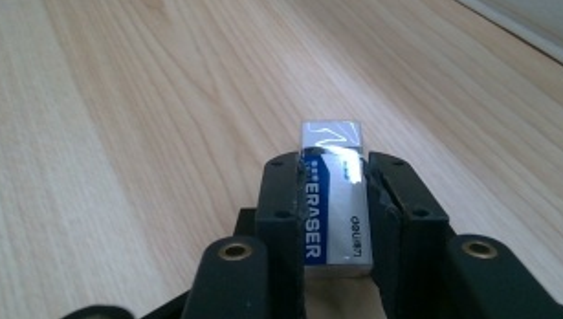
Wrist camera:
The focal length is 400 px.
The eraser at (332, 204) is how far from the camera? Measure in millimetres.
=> 86 millimeters
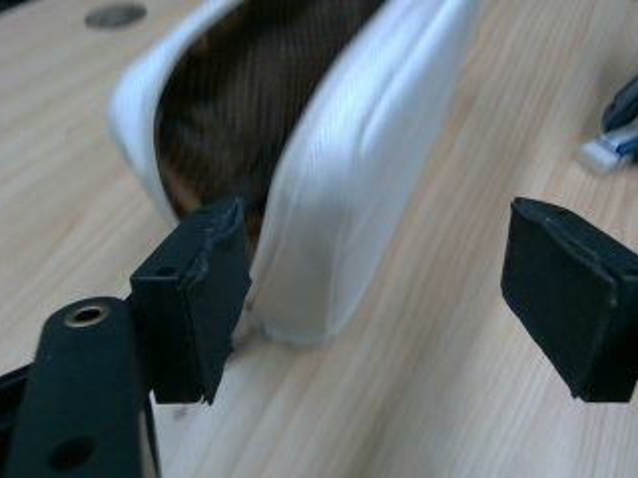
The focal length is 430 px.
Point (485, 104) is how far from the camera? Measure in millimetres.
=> 282 millimeters
